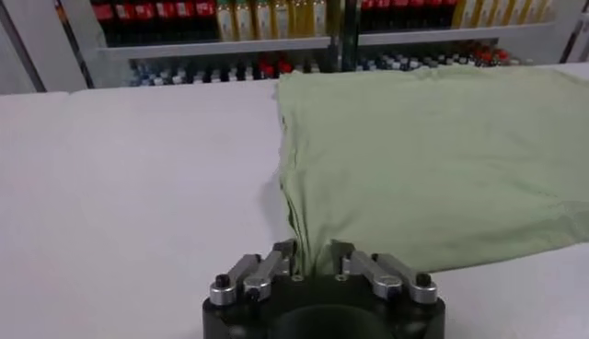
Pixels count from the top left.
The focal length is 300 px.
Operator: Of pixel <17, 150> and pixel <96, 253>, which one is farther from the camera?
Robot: Pixel <17, 150>.
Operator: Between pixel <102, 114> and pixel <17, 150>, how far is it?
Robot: 11.6 cm.
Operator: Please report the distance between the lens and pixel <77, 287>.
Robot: 23.2 cm.
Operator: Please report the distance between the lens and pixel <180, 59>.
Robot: 137.8 cm.
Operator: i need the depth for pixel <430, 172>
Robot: 33.0 cm.
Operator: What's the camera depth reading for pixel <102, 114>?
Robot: 46.8 cm.
